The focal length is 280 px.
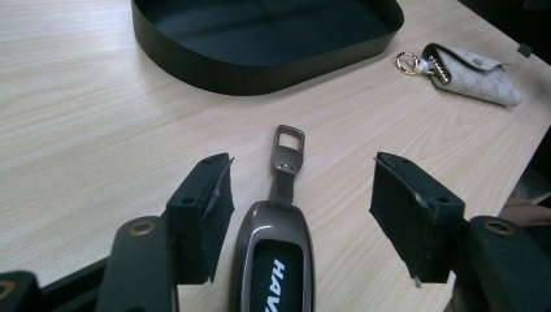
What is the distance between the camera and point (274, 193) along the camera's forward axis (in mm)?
160

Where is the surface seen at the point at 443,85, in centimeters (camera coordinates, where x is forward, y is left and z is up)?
(29.7, -18.0, 7.5)

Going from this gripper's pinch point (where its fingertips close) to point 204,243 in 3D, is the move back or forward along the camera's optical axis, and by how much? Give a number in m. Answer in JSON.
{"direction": "back", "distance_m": 0.039}

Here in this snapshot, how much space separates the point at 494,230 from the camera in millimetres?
64

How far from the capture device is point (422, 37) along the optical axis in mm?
375

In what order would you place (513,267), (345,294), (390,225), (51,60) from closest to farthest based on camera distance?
1. (513,267)
2. (390,225)
3. (345,294)
4. (51,60)

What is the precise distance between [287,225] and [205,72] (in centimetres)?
11.7

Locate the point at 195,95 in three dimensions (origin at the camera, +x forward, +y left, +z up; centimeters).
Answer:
(20.0, 5.6, 4.3)

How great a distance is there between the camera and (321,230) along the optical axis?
169 millimetres

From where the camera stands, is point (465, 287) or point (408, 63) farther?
point (408, 63)

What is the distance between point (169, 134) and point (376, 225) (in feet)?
0.474

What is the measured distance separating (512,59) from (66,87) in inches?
22.29

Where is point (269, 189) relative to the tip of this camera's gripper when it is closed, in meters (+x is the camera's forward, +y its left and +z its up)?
(0.062, 0.014, -0.014)

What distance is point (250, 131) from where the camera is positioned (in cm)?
19.6

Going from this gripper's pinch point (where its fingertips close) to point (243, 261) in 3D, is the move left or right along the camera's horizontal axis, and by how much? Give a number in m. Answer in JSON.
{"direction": "left", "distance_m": 0.025}

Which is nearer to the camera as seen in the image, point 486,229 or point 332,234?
point 486,229

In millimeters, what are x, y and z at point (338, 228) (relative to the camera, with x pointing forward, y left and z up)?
(173, -40, -45)

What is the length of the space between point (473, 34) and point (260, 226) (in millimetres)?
494

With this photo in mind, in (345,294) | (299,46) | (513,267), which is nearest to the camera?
(513,267)

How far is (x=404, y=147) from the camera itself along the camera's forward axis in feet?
0.768

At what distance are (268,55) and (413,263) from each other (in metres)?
0.214

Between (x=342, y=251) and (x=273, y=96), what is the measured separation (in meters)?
0.124

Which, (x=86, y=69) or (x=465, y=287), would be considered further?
(x=86, y=69)

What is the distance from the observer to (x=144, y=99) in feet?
0.608

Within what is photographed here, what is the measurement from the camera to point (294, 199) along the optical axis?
6.92 inches

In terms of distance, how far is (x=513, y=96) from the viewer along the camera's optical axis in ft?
1.026

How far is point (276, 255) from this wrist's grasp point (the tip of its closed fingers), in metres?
0.049
